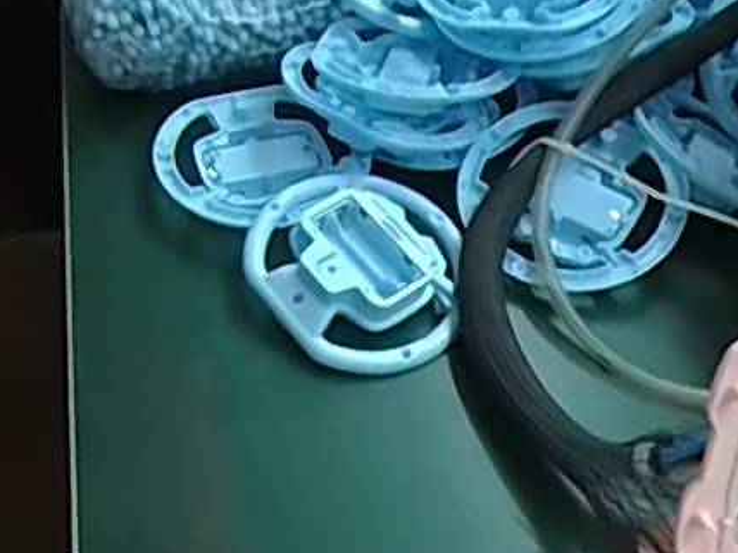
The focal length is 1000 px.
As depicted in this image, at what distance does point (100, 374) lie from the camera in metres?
0.423

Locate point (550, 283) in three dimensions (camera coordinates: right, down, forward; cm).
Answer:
(8.4, 0.3, 46.6)

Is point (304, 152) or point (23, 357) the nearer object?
point (304, 152)

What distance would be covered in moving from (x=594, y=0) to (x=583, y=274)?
13.5cm

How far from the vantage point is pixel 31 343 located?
912 mm

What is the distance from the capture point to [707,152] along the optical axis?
0.522 metres

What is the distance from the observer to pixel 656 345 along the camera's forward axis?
0.495 metres

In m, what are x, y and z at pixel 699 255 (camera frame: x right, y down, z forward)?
(0.157, -0.010, 0.480)

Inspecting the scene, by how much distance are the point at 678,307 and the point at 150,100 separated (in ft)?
0.985

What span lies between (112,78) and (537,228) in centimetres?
24.7

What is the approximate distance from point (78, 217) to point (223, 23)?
13.0cm

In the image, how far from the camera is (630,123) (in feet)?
1.652

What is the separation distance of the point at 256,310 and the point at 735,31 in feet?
0.907

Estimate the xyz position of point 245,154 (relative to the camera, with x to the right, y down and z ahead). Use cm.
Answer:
(-6.4, -6.4, 51.6)

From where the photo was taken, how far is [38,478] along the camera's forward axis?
1049 millimetres

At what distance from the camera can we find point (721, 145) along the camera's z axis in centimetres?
53.5

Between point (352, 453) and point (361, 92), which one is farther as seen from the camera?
point (361, 92)

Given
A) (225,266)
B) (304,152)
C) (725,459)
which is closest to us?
(725,459)

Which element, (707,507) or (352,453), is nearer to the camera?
(707,507)

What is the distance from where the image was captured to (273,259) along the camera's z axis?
1.470 ft

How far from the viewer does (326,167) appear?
0.504 m

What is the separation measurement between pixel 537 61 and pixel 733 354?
0.209 metres

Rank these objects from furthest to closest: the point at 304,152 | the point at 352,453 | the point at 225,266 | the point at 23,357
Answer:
the point at 23,357 > the point at 304,152 > the point at 225,266 > the point at 352,453
